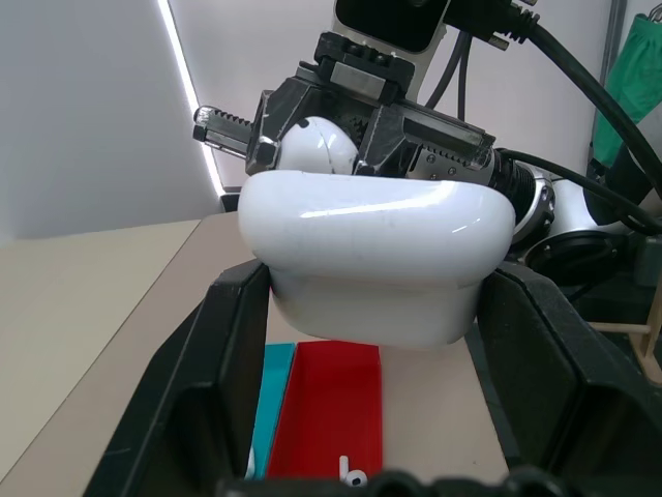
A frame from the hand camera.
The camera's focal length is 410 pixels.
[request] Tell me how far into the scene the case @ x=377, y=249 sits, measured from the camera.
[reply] 0.081m
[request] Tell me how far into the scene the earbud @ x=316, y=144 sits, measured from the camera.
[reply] 0.130m
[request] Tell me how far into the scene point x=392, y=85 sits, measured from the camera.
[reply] 0.150m
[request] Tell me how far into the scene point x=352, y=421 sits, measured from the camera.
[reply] 0.309m
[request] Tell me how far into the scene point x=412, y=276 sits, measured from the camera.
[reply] 0.082m
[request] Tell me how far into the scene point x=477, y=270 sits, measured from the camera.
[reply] 0.080m
